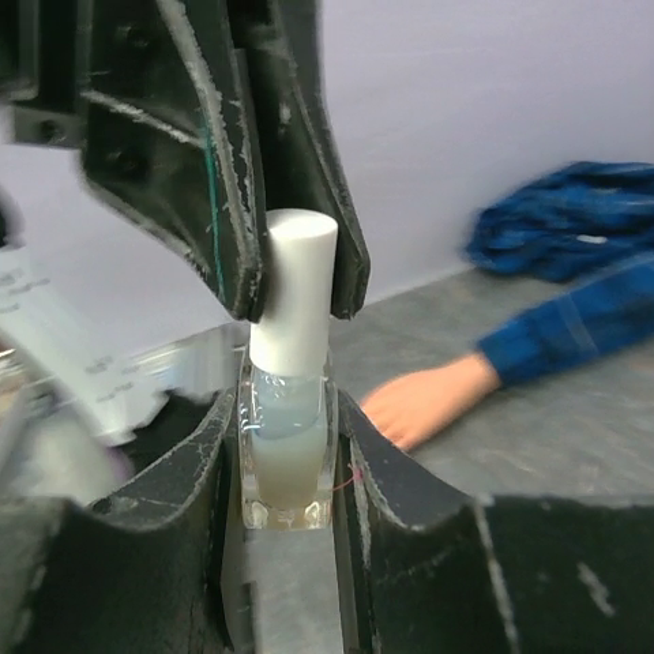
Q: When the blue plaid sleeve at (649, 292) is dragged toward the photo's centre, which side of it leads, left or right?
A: left
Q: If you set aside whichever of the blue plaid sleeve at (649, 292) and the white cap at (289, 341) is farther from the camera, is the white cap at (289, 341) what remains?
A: yes
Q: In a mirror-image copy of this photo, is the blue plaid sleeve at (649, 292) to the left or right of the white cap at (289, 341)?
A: left
